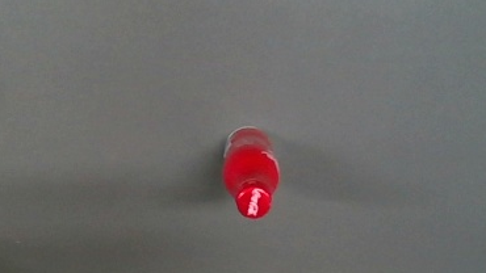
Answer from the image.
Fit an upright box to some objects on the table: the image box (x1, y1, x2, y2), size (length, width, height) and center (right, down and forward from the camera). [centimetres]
1. red plastic bottle: [223, 127, 280, 219], [4.6, 4.0, 19.3], [0.6, 2.4, 48.5] cm

